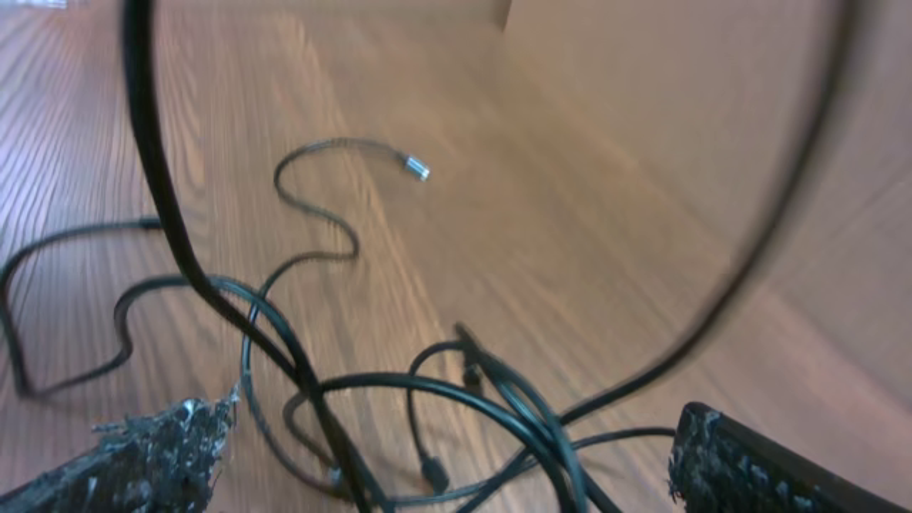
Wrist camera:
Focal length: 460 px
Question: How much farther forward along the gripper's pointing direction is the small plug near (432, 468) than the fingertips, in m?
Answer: 0.144 metres.

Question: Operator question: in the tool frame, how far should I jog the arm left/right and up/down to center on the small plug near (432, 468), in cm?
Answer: Left: 1.4 centimetres, then down: 18.1 centimetres.

